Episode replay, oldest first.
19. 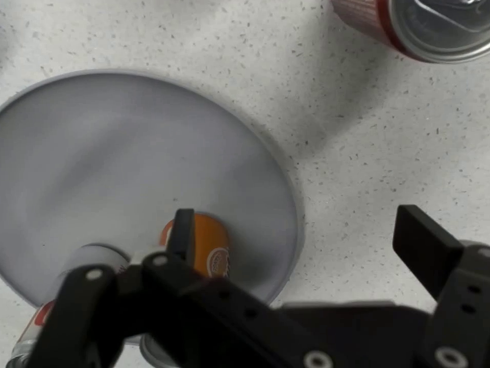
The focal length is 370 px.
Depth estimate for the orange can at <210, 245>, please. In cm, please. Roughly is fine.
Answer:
27 cm
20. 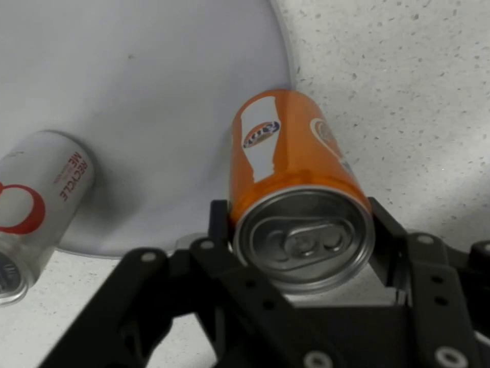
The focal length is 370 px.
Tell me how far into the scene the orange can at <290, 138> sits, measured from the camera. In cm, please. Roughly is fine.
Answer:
17 cm
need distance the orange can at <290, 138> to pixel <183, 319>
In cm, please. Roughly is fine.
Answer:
28 cm
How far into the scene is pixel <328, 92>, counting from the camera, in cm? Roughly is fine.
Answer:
25 cm
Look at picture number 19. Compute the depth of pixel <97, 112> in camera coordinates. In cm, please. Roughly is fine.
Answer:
26 cm
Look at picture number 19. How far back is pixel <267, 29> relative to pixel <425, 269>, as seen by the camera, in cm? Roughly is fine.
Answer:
9 cm
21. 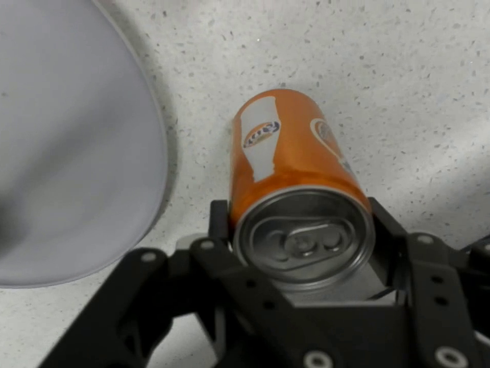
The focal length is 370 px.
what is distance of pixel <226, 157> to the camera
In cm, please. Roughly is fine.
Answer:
26 cm
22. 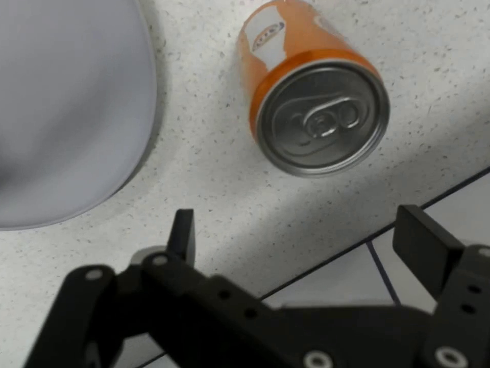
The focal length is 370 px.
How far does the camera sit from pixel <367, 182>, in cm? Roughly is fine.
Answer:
31 cm
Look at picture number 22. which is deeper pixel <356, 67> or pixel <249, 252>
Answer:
pixel <249, 252>
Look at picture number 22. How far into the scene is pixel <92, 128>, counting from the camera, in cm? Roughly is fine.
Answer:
25 cm
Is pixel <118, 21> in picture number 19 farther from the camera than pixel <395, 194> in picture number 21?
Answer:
no
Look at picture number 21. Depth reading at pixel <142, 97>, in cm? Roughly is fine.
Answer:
22 cm
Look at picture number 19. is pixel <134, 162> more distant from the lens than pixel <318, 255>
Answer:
no
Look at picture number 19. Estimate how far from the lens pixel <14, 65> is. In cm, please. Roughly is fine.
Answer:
24 cm
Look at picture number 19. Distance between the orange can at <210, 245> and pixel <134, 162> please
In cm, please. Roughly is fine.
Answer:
8 cm
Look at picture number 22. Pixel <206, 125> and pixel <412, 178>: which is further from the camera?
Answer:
pixel <412, 178>
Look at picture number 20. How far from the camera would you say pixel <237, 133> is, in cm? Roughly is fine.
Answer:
20 cm
